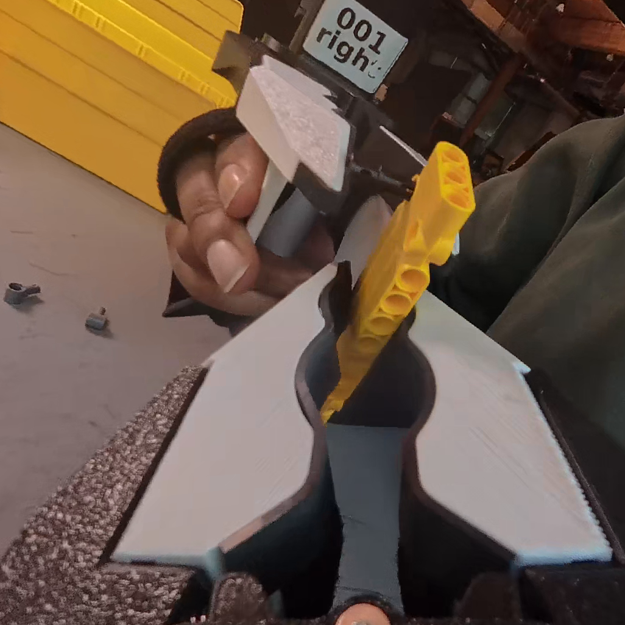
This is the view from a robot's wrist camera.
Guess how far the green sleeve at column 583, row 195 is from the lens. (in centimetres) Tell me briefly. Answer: About 31.0cm from the camera.
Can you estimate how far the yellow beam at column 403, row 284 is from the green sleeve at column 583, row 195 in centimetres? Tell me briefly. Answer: Approximately 27.1cm.
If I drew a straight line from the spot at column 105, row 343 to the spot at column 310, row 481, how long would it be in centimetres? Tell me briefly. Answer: Roughly 21.8cm.
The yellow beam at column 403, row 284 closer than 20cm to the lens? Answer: yes
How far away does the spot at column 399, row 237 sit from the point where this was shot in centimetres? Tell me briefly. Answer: 11.0cm from the camera.
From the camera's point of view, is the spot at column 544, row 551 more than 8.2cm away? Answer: no
